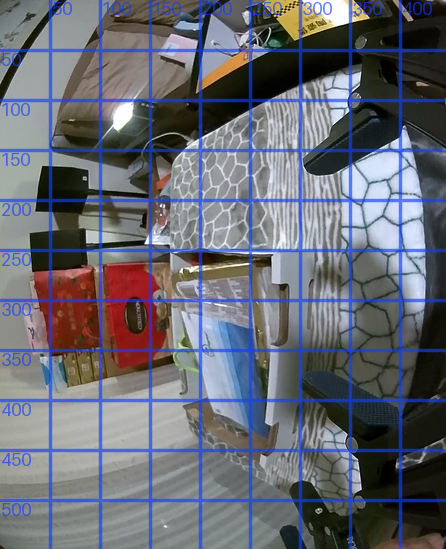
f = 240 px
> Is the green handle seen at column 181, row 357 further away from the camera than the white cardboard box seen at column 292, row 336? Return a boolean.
True
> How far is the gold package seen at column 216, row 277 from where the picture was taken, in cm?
23.5cm.
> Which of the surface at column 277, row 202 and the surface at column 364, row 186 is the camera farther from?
The surface at column 277, row 202.
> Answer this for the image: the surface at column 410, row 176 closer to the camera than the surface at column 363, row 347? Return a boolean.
True
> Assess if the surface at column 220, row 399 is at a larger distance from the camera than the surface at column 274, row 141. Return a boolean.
True
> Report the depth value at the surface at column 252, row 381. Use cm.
22.5cm.
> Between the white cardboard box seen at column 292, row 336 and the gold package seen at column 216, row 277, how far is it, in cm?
9.2cm.
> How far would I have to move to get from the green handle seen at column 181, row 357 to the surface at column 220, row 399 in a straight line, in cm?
7.9cm.
